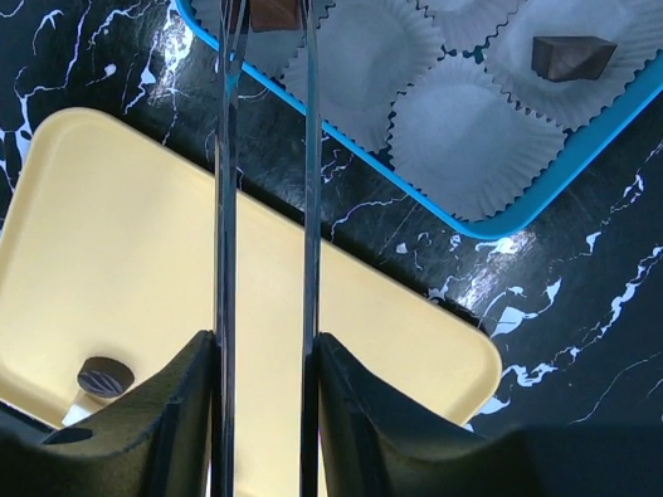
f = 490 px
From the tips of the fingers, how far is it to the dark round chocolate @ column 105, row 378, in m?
The dark round chocolate @ column 105, row 378 is located 0.214 meters from the end effector's fingertips.

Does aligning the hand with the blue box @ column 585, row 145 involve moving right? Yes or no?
Yes

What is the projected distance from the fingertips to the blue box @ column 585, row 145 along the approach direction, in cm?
Along where the gripper points, the separation between its tips and the blue box @ column 585, row 145 is 9.6 centimeters.

